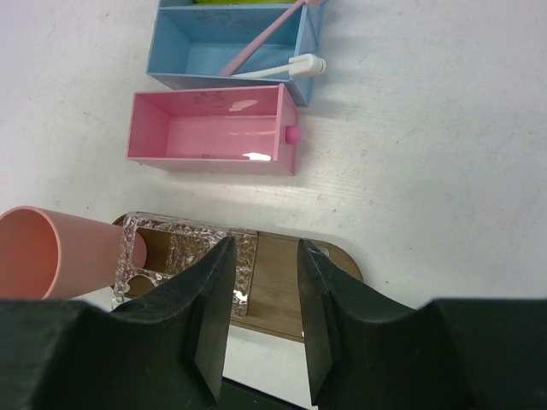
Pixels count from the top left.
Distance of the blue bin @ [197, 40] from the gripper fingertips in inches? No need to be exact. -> 14
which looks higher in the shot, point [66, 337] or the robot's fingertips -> the robot's fingertips
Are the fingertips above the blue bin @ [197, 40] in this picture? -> no
